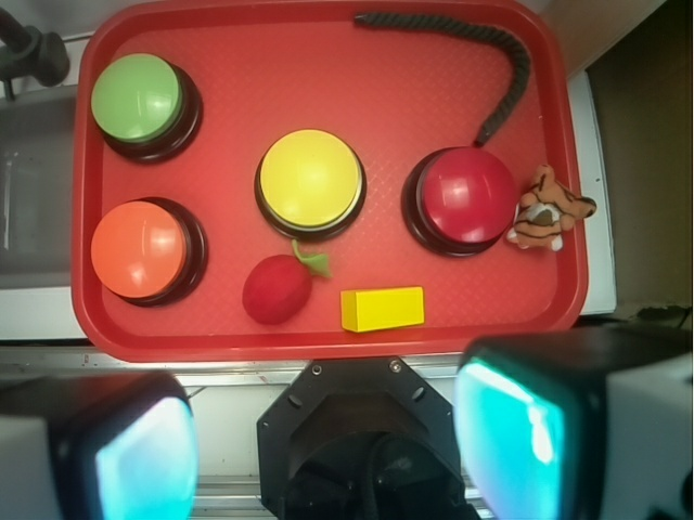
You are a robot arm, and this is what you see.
Input: Distance from the small plush tiger at (548, 211) to the red plastic tray at (325, 49) (centimeters)?
Output: 22.3 centimeters
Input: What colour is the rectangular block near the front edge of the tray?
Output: Yellow.
Input: What distance is there between the spot at pixel (451, 447) and the spot at pixel (345, 118) (centimeters)?
Output: 27.1 centimeters
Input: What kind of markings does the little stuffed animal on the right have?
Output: It has dark stripes on its fur.
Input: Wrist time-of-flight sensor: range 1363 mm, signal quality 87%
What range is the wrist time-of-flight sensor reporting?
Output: 1363 mm.
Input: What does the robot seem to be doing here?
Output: It seems to be positioned above a tray of buttons and small objects, perhaps to press or pick one up.
Input: Check if the red plastic tray at (325, 49) is closer to camera than the small plush tiger at (548, 211).
Output: no
